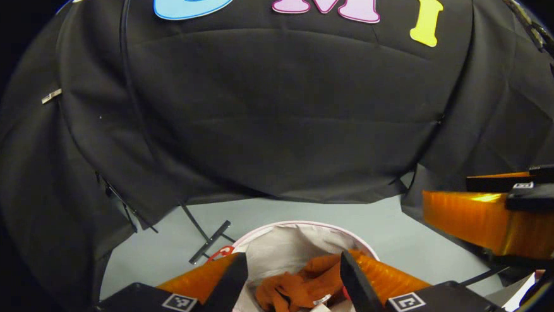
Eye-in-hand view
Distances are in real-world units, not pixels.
pixel (337, 37) to pixel (298, 77) dist: 0.189 meters.
camera-to-pixel (441, 154) distance: 0.694 meters.
depth at pixel (337, 37): 0.485 meters.
camera depth of pixel (397, 280): 0.079 meters.
